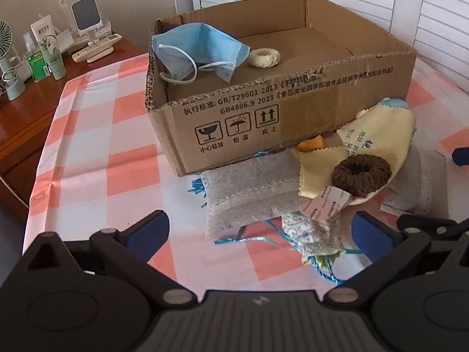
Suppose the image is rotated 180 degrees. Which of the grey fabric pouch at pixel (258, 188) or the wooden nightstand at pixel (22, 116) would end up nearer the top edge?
the grey fabric pouch
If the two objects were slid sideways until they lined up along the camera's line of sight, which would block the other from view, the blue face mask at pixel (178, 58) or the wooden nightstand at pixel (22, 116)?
the blue face mask
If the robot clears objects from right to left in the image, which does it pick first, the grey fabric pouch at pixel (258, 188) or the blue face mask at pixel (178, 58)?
the grey fabric pouch
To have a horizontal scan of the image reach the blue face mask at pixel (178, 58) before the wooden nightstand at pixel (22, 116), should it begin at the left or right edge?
right
